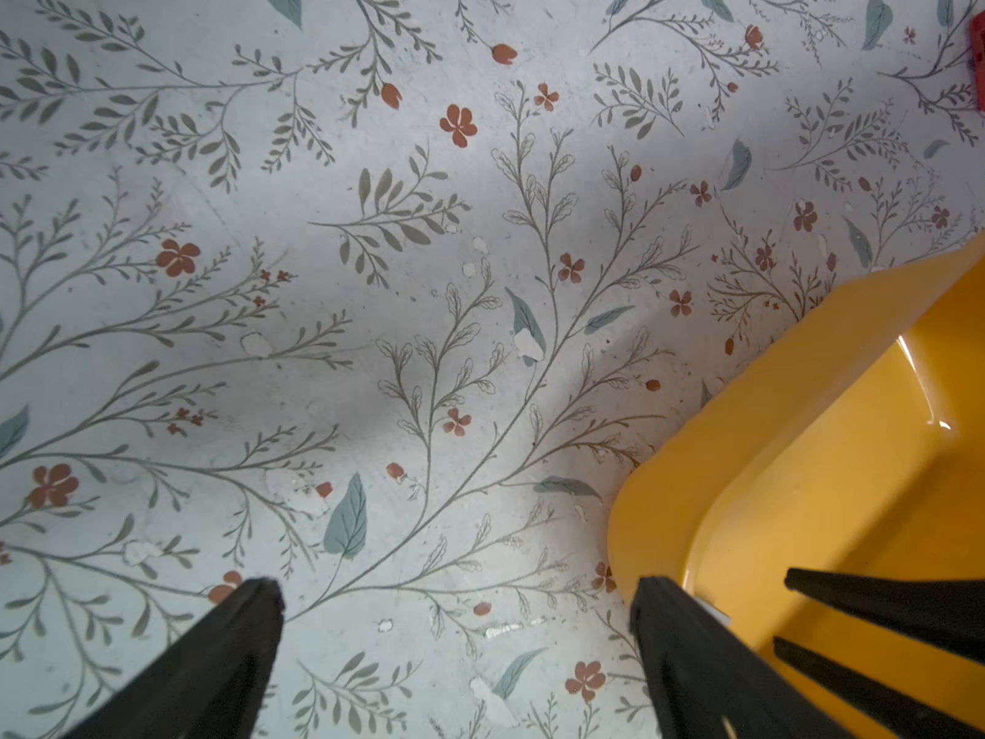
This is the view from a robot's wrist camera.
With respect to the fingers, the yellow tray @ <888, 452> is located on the right.
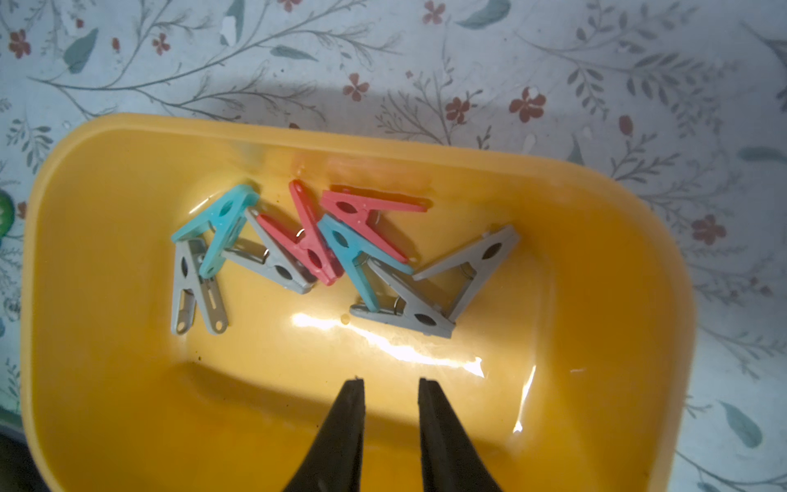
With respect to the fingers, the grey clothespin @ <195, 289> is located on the left.
